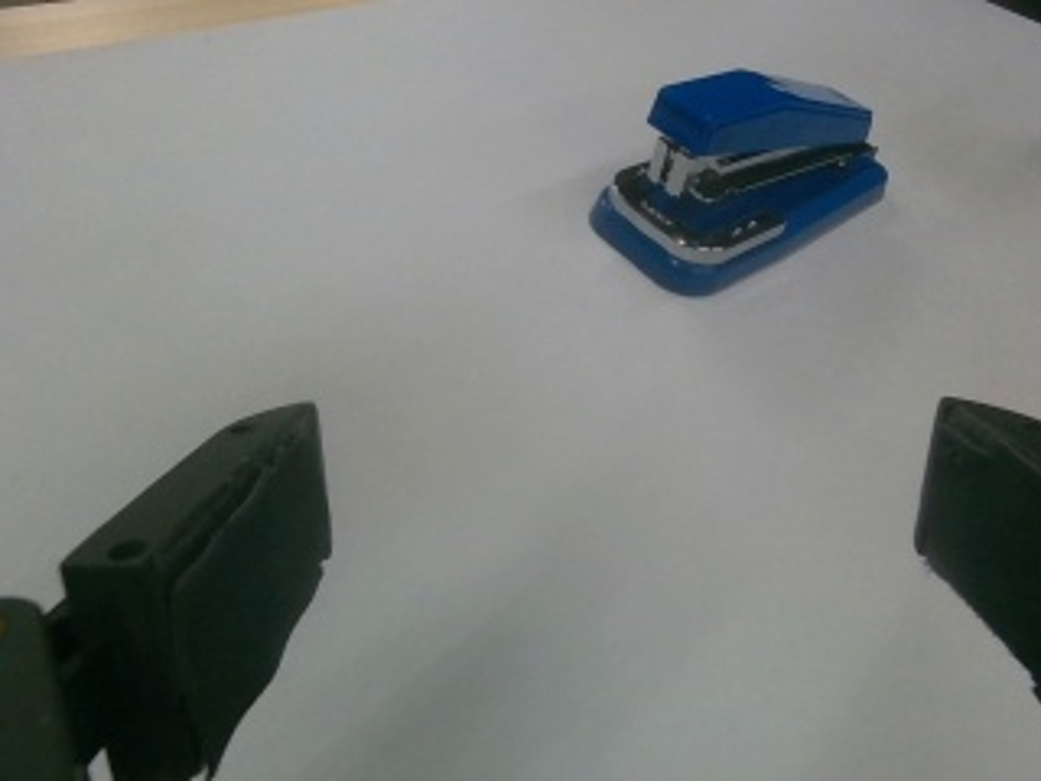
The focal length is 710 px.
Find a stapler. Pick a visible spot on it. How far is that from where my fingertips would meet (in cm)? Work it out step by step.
Where the fingertips would meet: pixel (613, 437), depth ≈ 11.4 cm
Stapler: pixel (762, 170), depth ≈ 25.2 cm
Ahead = object depth − fingertip depth = 25.2 − 11.4 = 13.8 cm
Right of the fingertips ≈ 6.5 cm
Down from the fingertips ≈ -8.6 cm
Total distance = √(ahead² + right² + down²) = √(13.8² + 6.5² + (-8.6)²) = 17.5 cm
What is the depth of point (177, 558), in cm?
6.3
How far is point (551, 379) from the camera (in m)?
0.206
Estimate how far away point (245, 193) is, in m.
0.239
